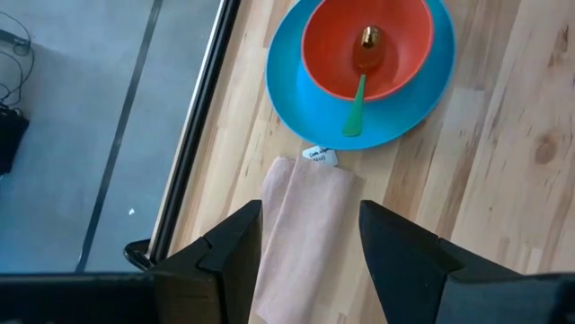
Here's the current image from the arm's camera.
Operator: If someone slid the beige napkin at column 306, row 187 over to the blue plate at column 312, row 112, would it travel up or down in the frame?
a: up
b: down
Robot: a
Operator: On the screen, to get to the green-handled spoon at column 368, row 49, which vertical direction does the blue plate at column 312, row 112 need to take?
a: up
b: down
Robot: a
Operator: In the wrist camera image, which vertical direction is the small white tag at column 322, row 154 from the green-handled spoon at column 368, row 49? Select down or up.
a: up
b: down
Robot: b
